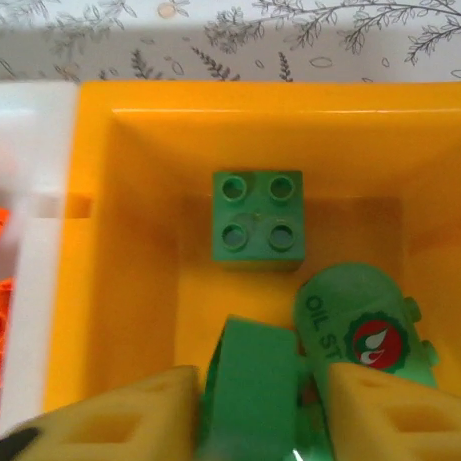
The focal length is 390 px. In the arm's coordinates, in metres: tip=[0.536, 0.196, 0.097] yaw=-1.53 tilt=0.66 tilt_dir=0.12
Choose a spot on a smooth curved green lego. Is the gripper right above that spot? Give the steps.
Smooth curved green lego: at (249, 385)
Going straight down, the gripper lands at: (264, 382)
Error right in the image ≈ -0.003 m
Error up in the image ≈ 0.001 m
Image right, in the arm's axes = (cos(yaw), sin(yaw)) = (cos(-1.53), sin(-1.53)) = (0.041, -0.999)
Image up, in the arm's axes = (-sin(yaw), cos(yaw)) = (0.999, 0.041)
Move = error right × image right + error up × image up = -0.003 × (0.041, -0.999) + 0.001 × (0.999, 0.041) = (0.001, 0.003) m
Goal = tip + move = (0.536, 0.196) + (0.001, 0.003) = (0.537, 0.199) m
Distance to move = √(0.001² + 0.003²) = 0.003 m
Lined up (within 0.02 m)? 0.003 < 0.02, so yes
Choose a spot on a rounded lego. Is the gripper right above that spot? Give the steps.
Rounded lego: at (362, 329)
Going straight down, the gripper lands at: (264, 382)
Error right in the image ≈ 0.031 m
Error up in the image ≈ 0.012 m
Image right, in the arm's axes = (cos(yaw), sin(yaw)) = (cos(-1.53), sin(-1.53)) = (0.041, -0.999)
Image up, in the arm's axes = (-sin(yaw), cos(yaw)) = (0.999, 0.041)
Move = error right × image right + error up × image up = 0.031 × (0.041, -0.999) + 0.012 × (0.999, 0.041) = (0.013, -0.030) m
Goal = tip + move = (0.536, 0.196) + (0.013, -0.030) = (0.549, 0.166) m
Distance to move = √(0.013² + (-0.030)²) = 0.033 m
Lined up (within 0.02 m)? 0.033 ≥ 0.02, so no
